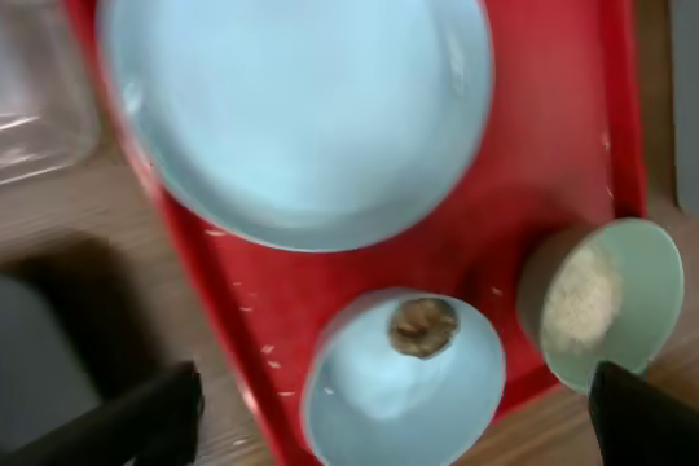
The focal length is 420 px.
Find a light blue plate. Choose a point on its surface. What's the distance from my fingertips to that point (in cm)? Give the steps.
Where the fingertips would meet: pixel (395, 383), depth ≈ 9.5 cm
Light blue plate: pixel (302, 104), depth ≈ 22.2 cm
Ahead = object depth − fingertip depth = 22.2 − 9.5 = 12.7 cm
Right of the fingertips ≈ -5.1 cm
Down from the fingertips ≈ -10.3 cm
Total distance = √(ahead² + right² + down²) = √(12.7² + (-5.1)² + (-10.3)²) = 17.1 cm
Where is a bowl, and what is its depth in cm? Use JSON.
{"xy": [636, 244], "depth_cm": 29.4}
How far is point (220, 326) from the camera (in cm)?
22.4
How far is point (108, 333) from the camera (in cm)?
22.0
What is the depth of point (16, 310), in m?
0.201
